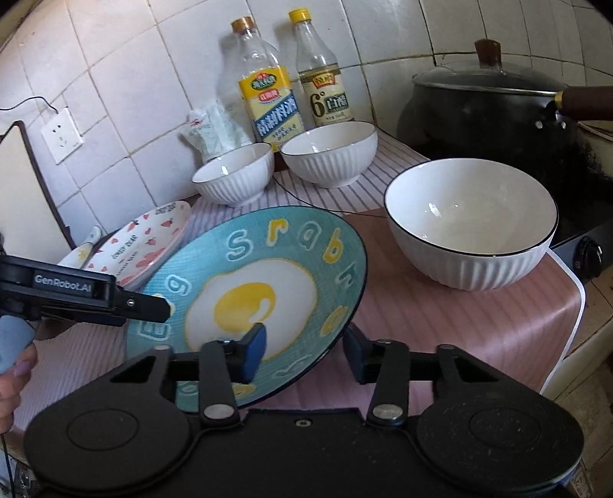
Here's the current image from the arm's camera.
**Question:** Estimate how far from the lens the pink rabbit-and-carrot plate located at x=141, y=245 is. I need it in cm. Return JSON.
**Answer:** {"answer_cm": 38.1}

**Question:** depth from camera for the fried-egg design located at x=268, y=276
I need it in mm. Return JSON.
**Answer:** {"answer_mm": 233}

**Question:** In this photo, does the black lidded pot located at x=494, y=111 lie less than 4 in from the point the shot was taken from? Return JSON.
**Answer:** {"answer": false}

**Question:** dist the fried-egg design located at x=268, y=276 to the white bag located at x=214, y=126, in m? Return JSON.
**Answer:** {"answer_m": 0.323}

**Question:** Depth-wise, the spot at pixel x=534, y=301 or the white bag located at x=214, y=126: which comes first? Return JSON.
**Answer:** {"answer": "spot at pixel x=534, y=301"}

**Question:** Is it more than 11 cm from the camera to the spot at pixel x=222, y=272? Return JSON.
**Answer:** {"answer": true}

